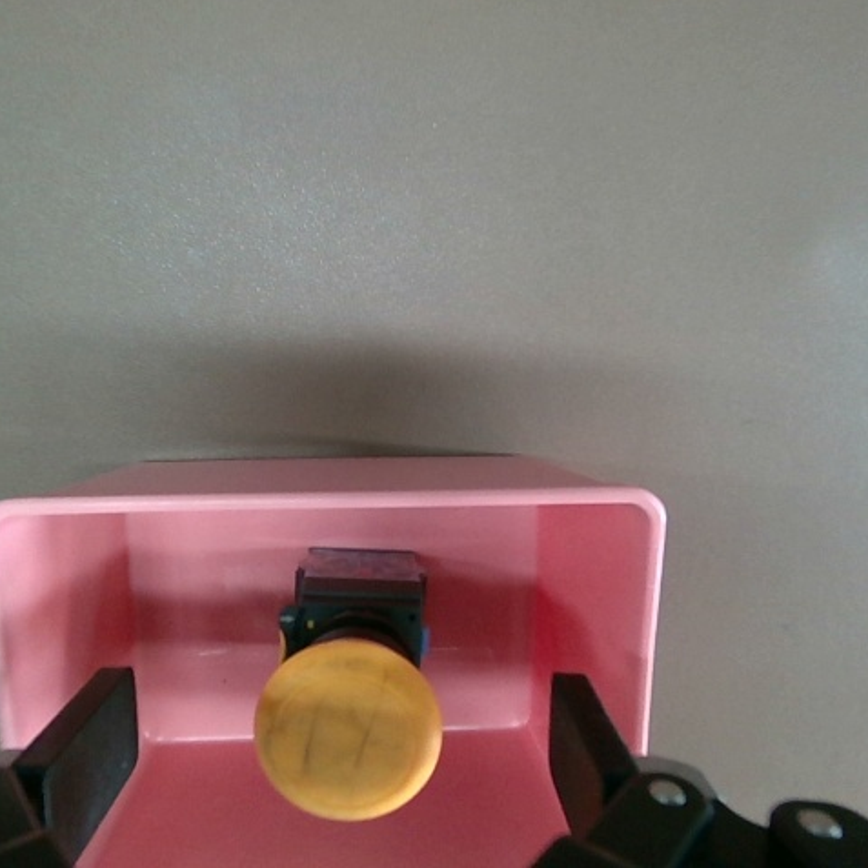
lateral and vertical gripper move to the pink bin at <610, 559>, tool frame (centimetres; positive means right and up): 6.4, 2.7
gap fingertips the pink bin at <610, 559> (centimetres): 7.1
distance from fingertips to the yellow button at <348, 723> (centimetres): 2.3
